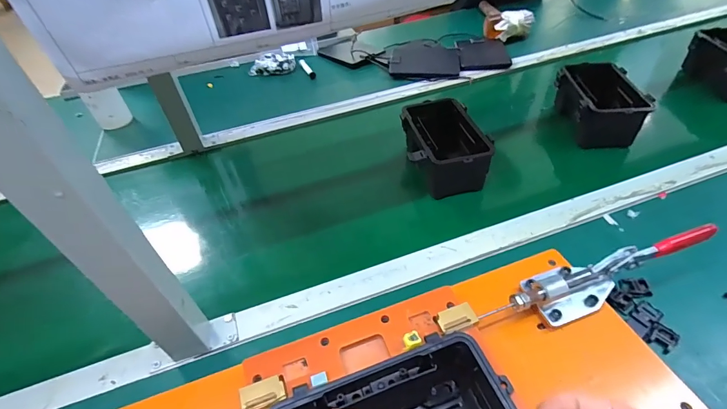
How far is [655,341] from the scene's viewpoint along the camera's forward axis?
399 millimetres

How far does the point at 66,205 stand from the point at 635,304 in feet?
1.841

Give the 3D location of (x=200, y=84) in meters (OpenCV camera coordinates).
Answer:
(-0.436, -0.321, 0.982)

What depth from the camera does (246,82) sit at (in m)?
0.987

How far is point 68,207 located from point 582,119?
0.713 meters

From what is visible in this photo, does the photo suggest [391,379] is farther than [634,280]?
No

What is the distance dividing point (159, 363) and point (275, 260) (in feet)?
0.655

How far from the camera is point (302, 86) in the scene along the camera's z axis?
961 mm

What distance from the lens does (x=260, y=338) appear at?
0.438 m

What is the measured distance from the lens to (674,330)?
40.4 centimetres

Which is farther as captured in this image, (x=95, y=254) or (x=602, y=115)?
(x=602, y=115)

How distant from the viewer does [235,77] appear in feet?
3.309

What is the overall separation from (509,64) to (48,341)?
1.450 m

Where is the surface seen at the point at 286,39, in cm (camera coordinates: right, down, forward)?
(-5.7, -12.4, 27.4)

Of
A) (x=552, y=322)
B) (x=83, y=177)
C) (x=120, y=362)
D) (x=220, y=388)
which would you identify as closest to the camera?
(x=83, y=177)

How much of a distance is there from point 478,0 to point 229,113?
92.5 cm

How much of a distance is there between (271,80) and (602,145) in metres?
0.785

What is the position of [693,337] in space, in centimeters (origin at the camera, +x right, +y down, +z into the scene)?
(35.5, 14.3, 39.9)

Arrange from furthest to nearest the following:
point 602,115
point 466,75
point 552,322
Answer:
point 466,75
point 602,115
point 552,322

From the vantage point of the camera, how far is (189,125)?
718 mm

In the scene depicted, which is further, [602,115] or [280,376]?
[602,115]

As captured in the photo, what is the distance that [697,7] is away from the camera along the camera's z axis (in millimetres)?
1257

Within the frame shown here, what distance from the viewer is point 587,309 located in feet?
1.111
